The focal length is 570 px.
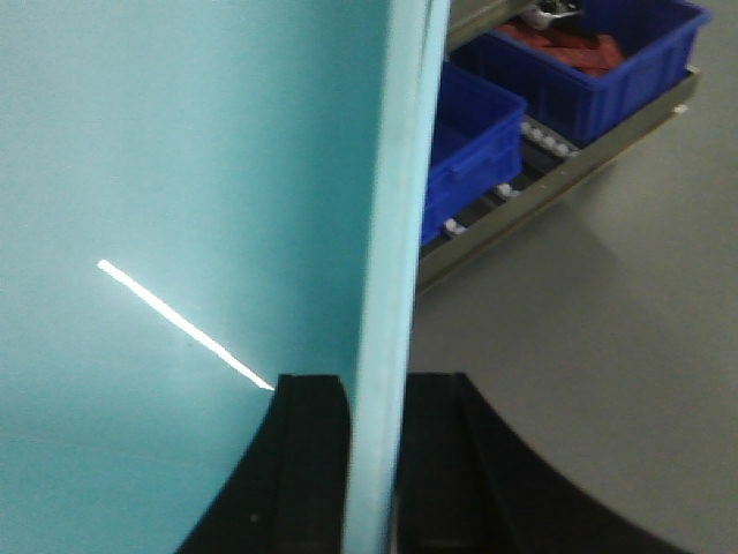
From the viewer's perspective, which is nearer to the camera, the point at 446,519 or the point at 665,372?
the point at 446,519

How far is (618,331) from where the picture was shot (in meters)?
1.323

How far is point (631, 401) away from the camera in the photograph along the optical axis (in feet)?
4.085

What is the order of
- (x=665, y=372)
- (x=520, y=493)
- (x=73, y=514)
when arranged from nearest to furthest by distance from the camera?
(x=520, y=493), (x=73, y=514), (x=665, y=372)

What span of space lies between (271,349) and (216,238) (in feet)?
0.148

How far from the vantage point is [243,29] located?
199 mm

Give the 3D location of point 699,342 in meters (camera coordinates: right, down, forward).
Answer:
(0.747, 0.190, 1.299)

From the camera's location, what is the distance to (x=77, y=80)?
0.640 ft

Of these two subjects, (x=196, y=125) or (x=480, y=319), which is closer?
(x=196, y=125)

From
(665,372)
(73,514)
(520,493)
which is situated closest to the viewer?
(520,493)

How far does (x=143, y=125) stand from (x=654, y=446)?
1.290 meters

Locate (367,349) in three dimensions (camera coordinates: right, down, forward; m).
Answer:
(0.000, 0.017, 0.109)

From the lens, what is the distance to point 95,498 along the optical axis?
7.79 inches

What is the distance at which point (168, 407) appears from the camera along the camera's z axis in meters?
0.204

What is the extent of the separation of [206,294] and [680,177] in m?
1.622

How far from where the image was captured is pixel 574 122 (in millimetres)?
1183

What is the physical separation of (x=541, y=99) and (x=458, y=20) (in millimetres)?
453

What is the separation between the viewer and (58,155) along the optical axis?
198 mm

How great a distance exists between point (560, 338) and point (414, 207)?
1281 mm

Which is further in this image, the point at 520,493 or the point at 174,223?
the point at 174,223

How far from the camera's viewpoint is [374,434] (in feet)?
0.325

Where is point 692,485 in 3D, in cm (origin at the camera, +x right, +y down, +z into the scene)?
(64.8, 45.5, 115.0)

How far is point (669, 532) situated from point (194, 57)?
123.5cm
